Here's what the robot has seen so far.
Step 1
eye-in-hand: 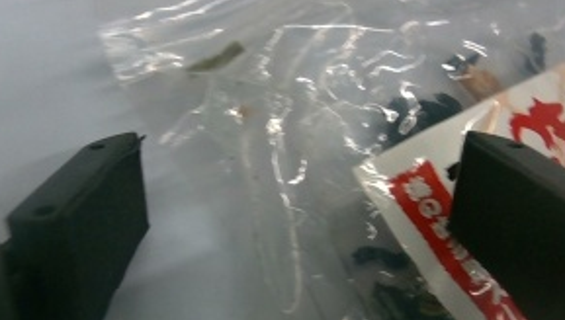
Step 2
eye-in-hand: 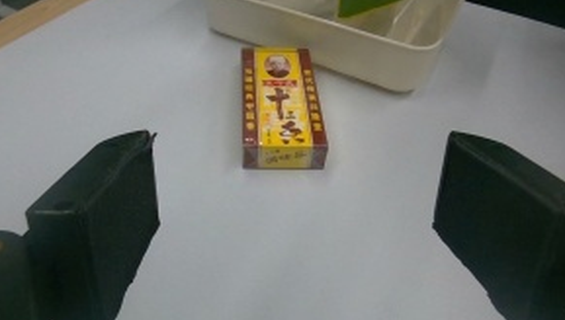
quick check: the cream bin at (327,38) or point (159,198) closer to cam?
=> point (159,198)
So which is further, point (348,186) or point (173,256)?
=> point (348,186)
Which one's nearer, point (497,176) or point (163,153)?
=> point (497,176)
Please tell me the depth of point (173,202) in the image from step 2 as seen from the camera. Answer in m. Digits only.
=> 0.28
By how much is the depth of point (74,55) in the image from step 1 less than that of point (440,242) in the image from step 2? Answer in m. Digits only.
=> 0.16
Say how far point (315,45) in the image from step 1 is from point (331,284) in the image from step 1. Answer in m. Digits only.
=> 0.07
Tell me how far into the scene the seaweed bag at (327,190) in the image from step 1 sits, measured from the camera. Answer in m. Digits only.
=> 0.12
